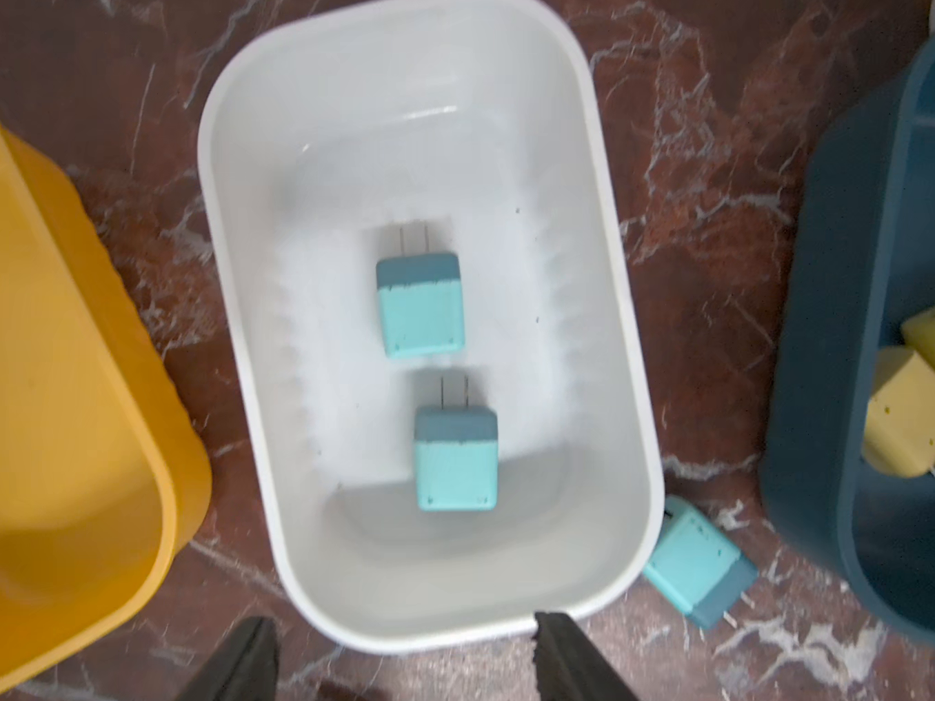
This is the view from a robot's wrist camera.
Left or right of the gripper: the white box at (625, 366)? Right
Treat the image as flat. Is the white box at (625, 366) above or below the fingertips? Above
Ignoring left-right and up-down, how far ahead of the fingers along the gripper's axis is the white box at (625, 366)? 4.3 in
